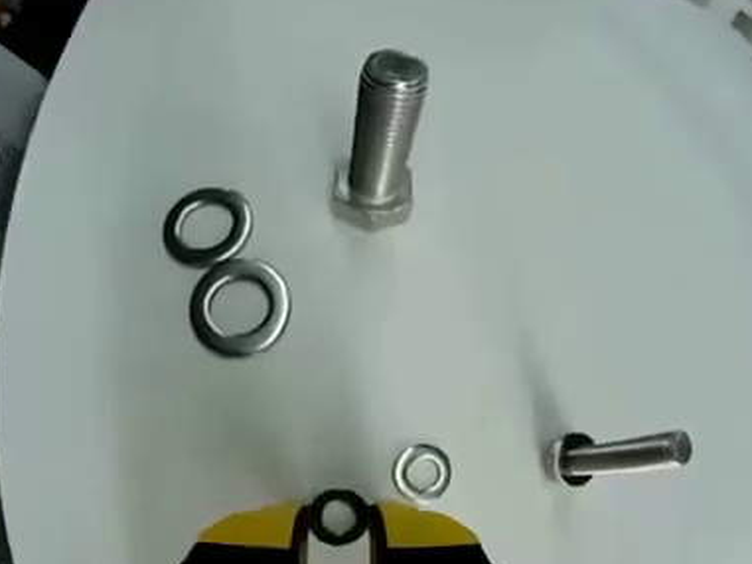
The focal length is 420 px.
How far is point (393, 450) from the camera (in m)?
0.129
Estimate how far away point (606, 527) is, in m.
0.117
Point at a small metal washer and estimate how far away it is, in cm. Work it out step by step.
Pixel: (237, 271)
Edges: (190, 308), (289, 308)
Size in the image = 289 - 190 = 99 px
Actual size ≈ 3.5 cm
Depth = focal length · actual size / size in the image = 420 · 3.5 / 99 = 14.8 cm
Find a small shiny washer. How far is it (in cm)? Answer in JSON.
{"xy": [417, 454], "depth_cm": 12.8}
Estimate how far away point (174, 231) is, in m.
0.154
